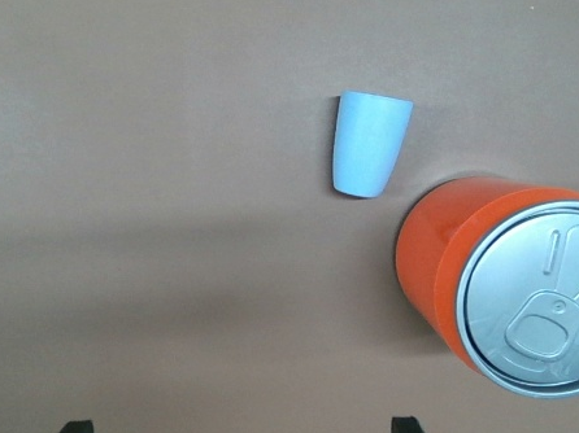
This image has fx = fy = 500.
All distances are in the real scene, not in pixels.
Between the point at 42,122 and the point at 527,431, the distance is 72.1 cm.
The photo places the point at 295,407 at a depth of 64.1 cm.
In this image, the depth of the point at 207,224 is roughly 60.8 cm.
